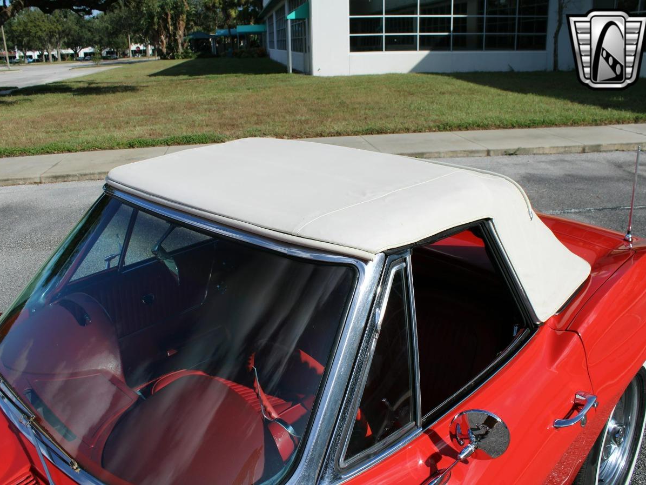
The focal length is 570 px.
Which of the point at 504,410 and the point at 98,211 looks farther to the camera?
the point at 98,211

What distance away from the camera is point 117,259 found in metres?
2.19

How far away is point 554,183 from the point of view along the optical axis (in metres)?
8.00

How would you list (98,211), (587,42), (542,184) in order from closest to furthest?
(98,211)
(542,184)
(587,42)

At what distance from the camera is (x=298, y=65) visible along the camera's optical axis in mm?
29684

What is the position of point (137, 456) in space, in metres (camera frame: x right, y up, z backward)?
(-0.47, -0.54, -1.43)

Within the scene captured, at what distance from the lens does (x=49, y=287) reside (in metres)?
2.02

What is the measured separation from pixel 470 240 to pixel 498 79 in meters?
20.6

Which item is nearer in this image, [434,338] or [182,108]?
[434,338]

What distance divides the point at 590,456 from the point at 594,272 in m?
0.72

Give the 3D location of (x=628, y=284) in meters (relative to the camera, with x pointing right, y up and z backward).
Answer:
(1.22, -0.17, -2.26)

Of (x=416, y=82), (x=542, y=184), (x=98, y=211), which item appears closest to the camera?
(x=98, y=211)

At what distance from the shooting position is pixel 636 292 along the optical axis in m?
2.25

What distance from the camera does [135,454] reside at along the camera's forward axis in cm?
143

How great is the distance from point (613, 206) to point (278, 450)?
21.5 ft

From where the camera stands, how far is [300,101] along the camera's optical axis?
1623cm

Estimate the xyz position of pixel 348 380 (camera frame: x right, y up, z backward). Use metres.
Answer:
(0.06, -0.34, -1.37)

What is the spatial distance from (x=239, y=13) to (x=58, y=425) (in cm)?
7780

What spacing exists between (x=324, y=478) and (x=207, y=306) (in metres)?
0.66

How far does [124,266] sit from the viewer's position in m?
2.16

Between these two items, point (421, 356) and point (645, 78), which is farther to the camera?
point (645, 78)

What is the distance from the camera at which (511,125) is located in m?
11.9

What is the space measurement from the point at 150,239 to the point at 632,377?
6.15ft
